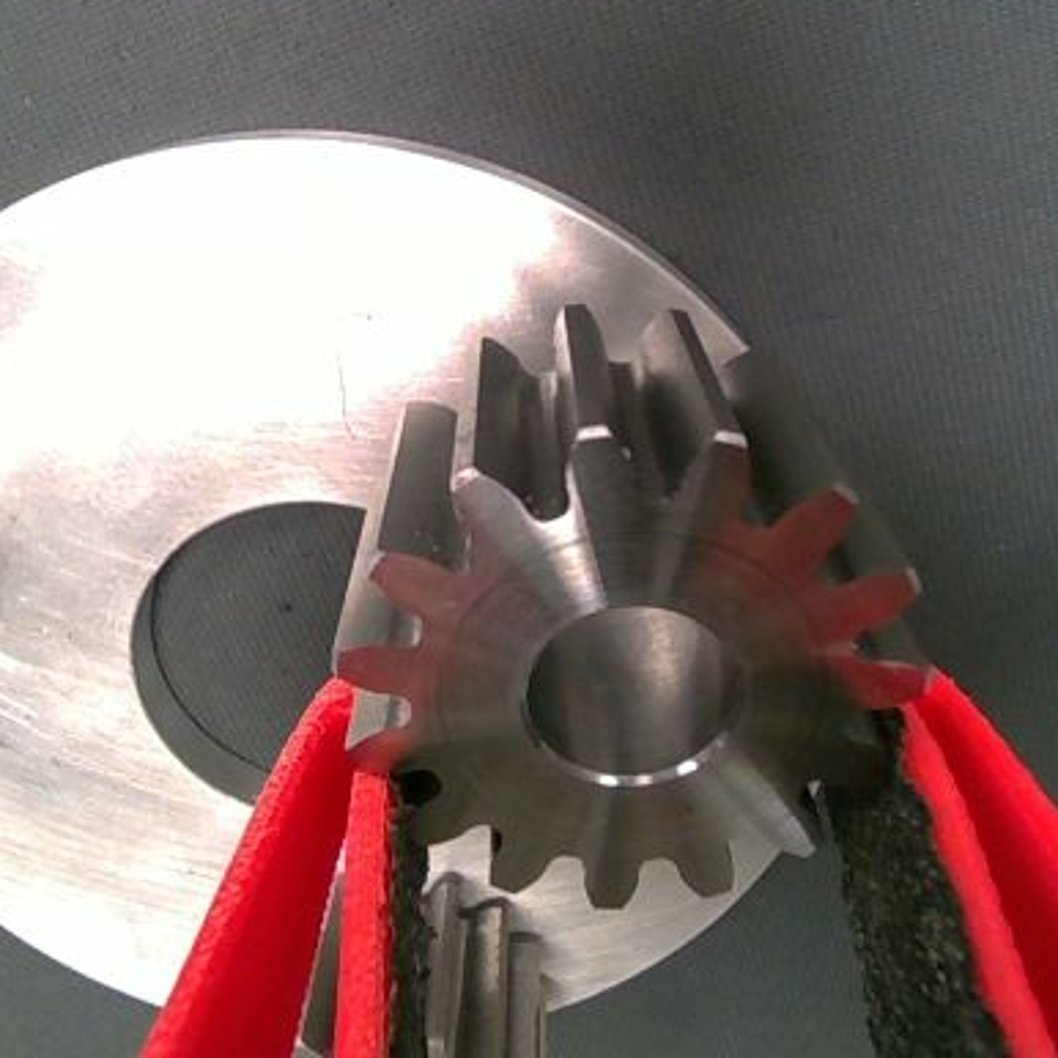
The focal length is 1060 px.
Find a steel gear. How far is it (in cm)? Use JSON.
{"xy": [626, 672], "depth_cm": 8.0}
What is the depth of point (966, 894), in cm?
6.7
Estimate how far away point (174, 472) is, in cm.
13.0
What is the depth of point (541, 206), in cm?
11.8
